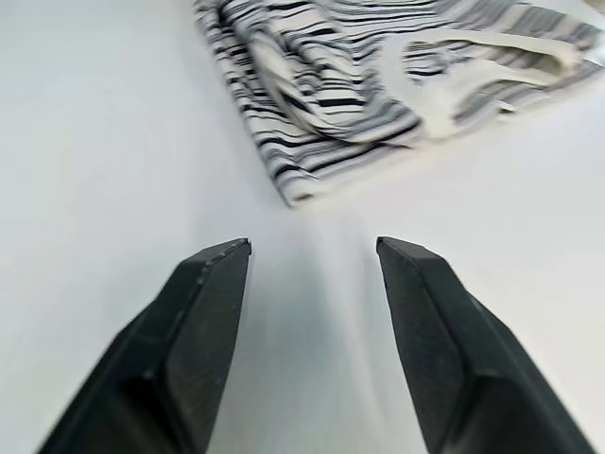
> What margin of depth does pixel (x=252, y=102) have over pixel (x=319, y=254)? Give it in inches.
1.3 in.
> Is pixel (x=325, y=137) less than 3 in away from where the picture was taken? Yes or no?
No.
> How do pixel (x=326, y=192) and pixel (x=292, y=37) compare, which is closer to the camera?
Pixel (x=326, y=192).
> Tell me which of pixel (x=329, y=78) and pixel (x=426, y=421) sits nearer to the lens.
Pixel (x=426, y=421).
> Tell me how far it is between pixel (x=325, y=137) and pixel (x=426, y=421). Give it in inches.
4.8 in.
